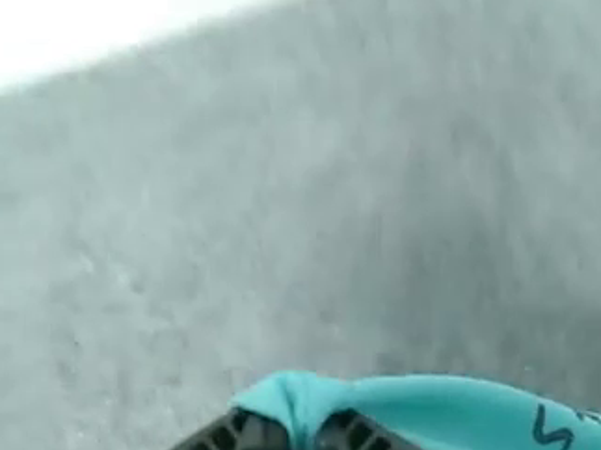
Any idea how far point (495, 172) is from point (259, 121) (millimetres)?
approximately 98 millimetres

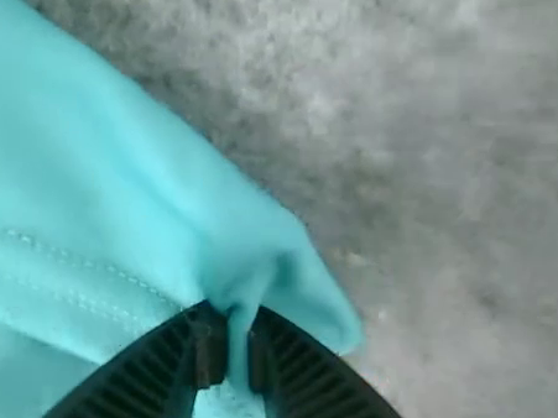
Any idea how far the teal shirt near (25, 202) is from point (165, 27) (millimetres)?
approximately 48 millimetres

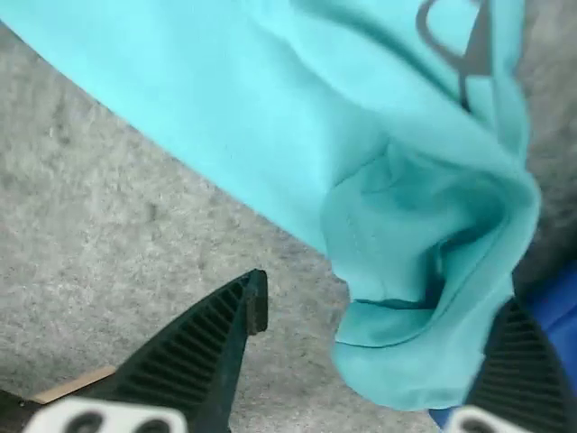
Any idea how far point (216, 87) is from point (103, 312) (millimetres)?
approximately 129 millimetres

